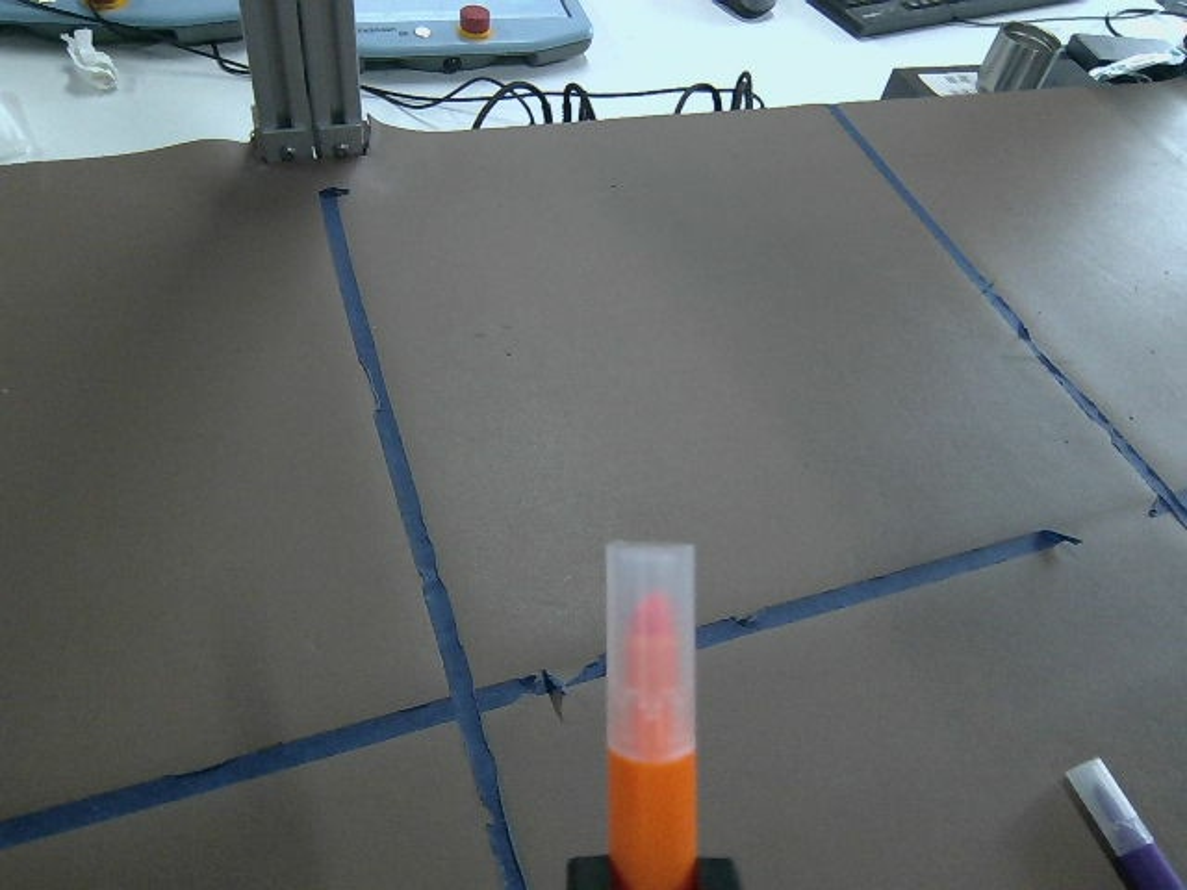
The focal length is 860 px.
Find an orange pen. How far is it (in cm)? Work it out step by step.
Location: (650, 575)
Edge pixels: (608, 717), (694, 716)
Size in the image = √((694 - 608)² + (717 - 716)²) = 86 px
True size ≈ 1.5 cm
Distance from the camera = focal length × true size / size in the image = 860 × 1.5 / 86 = 15.0 cm
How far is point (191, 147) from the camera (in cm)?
54.5
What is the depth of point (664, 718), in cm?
14.5
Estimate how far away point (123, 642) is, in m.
0.347
